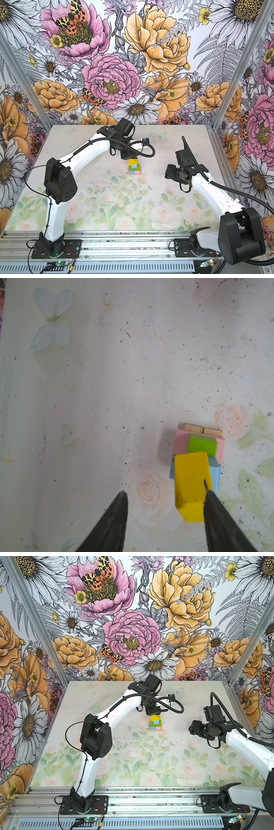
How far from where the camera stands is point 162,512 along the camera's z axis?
0.24 m

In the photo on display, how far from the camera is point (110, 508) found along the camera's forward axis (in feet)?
0.28

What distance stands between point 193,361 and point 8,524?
42.4 centimetres

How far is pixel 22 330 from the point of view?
33.2 centimetres

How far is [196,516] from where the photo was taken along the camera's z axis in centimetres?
12.3

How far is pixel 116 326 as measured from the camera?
0.859 feet

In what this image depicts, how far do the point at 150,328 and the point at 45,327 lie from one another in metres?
0.19

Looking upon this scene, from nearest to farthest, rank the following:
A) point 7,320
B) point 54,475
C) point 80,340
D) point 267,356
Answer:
1. point 267,356
2. point 80,340
3. point 54,475
4. point 7,320

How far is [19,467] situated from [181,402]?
1.024 ft

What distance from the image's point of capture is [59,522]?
1.024 ft

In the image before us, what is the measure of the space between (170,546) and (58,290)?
42.1 centimetres

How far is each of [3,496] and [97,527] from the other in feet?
1.23

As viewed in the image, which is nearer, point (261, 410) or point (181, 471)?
point (181, 471)

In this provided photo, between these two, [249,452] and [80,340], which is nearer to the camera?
[249,452]

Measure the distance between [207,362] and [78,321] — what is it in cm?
21.9

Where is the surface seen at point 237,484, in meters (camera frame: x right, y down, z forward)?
(0.134, 0.086, 0.201)

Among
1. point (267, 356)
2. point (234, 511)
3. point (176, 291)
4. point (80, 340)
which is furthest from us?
point (80, 340)

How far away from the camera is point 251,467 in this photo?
0.19 meters

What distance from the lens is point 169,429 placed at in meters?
0.23

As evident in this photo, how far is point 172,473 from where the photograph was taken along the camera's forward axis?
0.672ft

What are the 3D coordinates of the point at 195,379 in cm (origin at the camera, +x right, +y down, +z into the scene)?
(8.3, -4.7, 21.8)

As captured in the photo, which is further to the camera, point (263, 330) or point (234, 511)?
point (234, 511)

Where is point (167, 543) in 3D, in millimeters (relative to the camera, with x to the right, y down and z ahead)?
(46, 173, 241)
